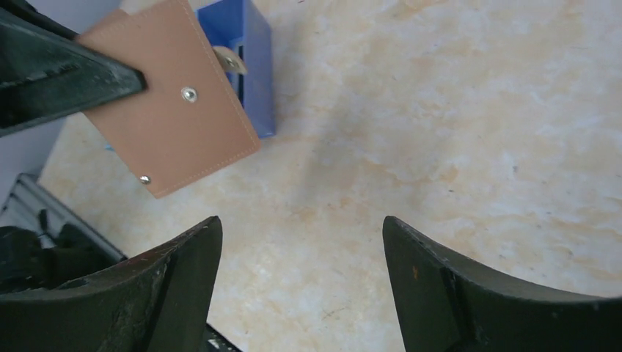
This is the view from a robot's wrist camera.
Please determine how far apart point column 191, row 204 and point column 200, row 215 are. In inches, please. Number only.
1.0
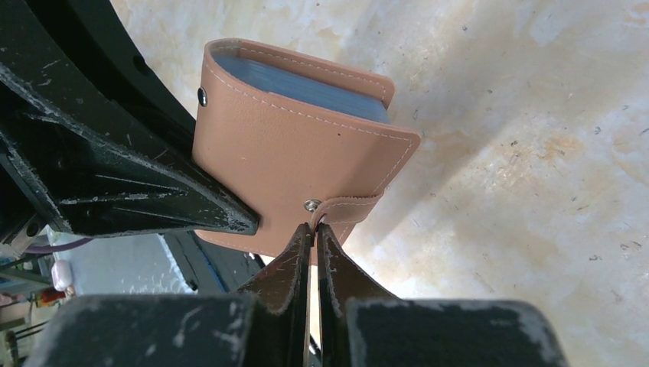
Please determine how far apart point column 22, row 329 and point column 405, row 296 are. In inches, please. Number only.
173.5
